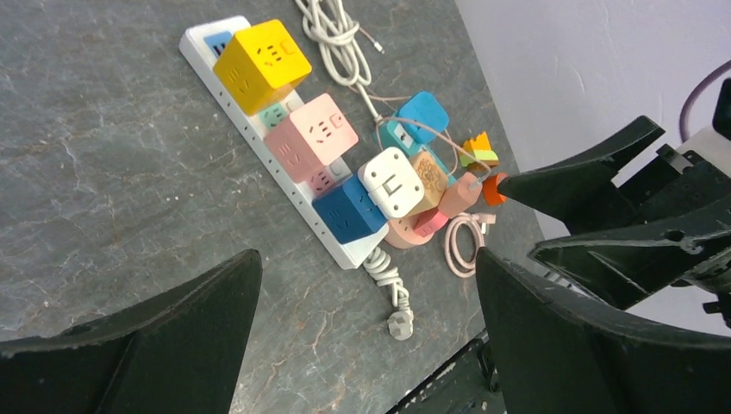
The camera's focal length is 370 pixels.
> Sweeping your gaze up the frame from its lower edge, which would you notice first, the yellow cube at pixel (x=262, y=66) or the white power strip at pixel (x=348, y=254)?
The white power strip
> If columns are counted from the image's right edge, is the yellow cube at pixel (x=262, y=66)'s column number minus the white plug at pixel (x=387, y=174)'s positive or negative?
Positive
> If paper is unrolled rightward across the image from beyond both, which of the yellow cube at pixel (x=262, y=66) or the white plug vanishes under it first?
The yellow cube
